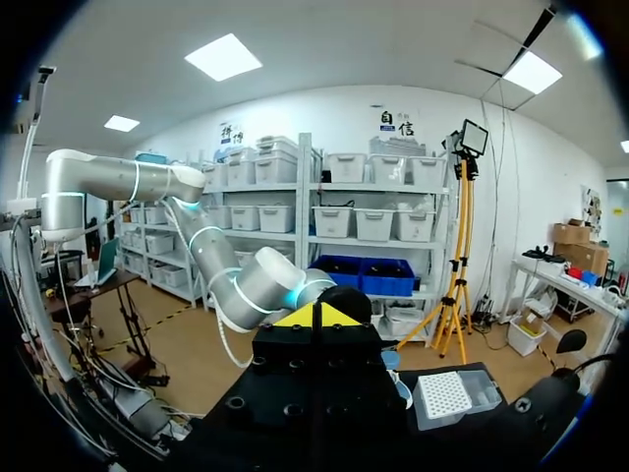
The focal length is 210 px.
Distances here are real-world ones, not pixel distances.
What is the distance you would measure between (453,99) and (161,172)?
270.1cm

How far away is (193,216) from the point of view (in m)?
0.467

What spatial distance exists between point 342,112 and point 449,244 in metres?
1.700

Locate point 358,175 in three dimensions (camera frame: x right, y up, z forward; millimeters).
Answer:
(298, 409, 1510)

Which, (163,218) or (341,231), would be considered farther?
(163,218)

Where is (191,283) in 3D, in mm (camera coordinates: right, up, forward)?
(-1479, -625, 2019)

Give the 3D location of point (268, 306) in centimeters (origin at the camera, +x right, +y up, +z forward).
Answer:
(-9.1, -13.9, 35.1)

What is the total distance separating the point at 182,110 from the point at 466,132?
3435 millimetres

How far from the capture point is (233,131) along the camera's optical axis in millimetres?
2327

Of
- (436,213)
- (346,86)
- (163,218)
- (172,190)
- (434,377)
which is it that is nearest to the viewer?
(434,377)

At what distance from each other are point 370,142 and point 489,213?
1559 millimetres

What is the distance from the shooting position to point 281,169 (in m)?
1.722

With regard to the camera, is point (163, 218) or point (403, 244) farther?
point (163, 218)

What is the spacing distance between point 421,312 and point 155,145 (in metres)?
4.791

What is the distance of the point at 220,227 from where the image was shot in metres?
1.913

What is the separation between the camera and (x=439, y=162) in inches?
52.43

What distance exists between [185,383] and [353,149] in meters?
2.539

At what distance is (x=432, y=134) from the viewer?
1.791 m

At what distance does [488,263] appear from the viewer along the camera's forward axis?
1.732 m

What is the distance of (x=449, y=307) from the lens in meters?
1.263

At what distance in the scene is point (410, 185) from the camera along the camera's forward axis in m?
1.406

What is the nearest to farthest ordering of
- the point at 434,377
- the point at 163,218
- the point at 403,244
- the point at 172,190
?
the point at 434,377, the point at 172,190, the point at 403,244, the point at 163,218

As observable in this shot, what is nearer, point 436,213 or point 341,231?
point 341,231
